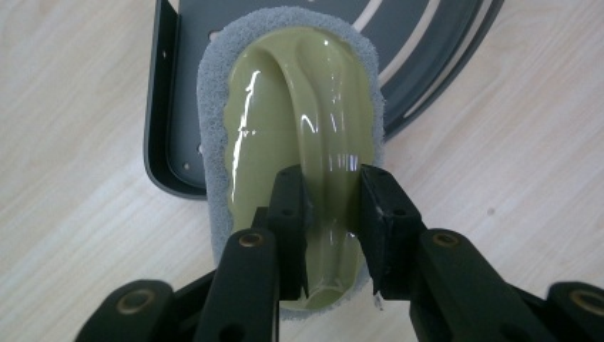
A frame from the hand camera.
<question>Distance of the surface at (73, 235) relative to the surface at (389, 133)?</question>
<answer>approximately 9.4 in</answer>
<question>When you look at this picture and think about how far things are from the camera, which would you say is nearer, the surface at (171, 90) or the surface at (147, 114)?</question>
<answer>the surface at (147, 114)</answer>
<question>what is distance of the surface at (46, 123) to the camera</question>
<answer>approximately 8.5 in</answer>
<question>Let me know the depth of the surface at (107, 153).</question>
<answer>approximately 8.7 in</answer>
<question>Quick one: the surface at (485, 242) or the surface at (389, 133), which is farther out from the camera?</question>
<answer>the surface at (485, 242)</answer>
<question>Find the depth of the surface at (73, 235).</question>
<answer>approximately 8.8 in</answer>
